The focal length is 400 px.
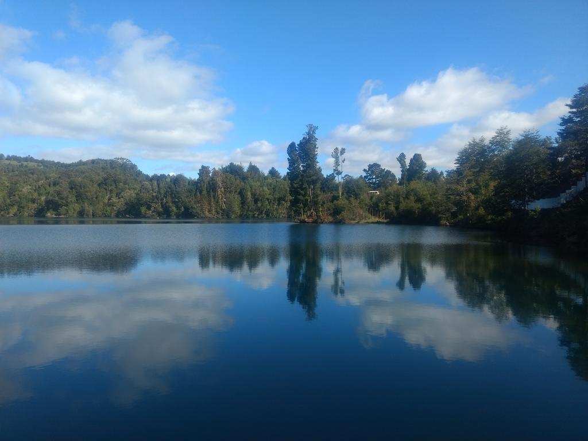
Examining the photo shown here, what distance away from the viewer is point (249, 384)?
655 centimetres

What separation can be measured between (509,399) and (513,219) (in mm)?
38818

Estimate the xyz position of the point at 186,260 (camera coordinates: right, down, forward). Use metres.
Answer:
(-5.85, 2.17, 21.81)

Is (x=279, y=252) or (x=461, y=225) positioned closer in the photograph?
(x=279, y=252)

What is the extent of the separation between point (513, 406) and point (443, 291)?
27.1ft

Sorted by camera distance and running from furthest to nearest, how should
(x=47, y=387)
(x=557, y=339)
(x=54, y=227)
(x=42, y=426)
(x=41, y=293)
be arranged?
1. (x=54, y=227)
2. (x=41, y=293)
3. (x=557, y=339)
4. (x=47, y=387)
5. (x=42, y=426)

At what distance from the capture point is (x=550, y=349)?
8.34 m

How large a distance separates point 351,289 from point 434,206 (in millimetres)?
52425

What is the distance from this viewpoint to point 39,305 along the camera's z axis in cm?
1189

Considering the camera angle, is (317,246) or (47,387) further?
(317,246)

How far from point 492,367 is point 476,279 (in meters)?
9.43

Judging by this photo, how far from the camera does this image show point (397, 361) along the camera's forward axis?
7.61 metres

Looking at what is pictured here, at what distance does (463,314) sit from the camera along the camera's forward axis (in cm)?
1105

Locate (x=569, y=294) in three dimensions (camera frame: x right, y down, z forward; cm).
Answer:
(913, 245, 1331)

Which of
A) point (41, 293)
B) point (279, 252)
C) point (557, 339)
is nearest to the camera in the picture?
point (557, 339)

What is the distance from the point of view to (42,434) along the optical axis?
204 inches

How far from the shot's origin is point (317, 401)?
601cm

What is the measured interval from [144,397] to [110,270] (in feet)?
43.7

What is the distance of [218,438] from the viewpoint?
5086mm

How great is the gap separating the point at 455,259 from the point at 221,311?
15303mm

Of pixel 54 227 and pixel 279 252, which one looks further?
pixel 54 227

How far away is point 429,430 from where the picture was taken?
5.29 m

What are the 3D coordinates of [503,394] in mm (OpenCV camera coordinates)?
(3298, 2737, 6324)
